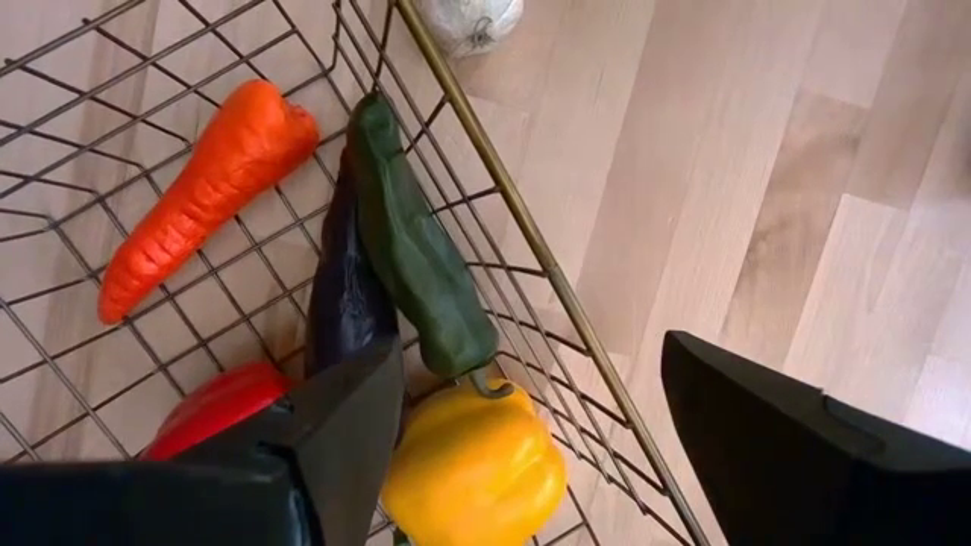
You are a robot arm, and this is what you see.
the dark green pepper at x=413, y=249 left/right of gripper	Left
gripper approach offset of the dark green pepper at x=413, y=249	3.7 inches
